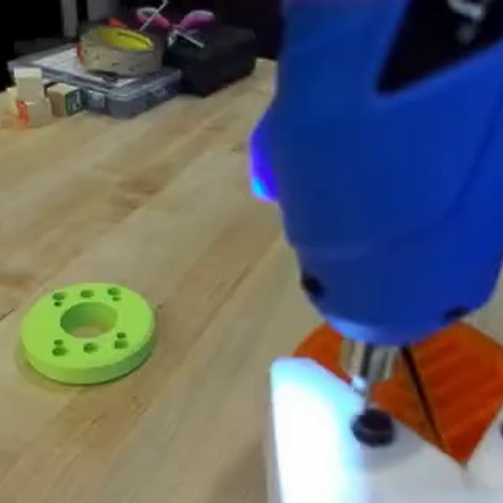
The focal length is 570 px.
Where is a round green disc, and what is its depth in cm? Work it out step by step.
Pixel: (87, 335)
Edge pixels: (21, 333), (154, 333)
Apparent span = 154 - 21 = 133 px
Real span ≈ 8.6 cm
Distance = focal length × real span / apparent span = 570 × 8.6 / 133 = 36.9 cm
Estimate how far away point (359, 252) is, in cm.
8.5
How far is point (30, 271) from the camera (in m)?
0.46
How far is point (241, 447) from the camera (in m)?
0.34
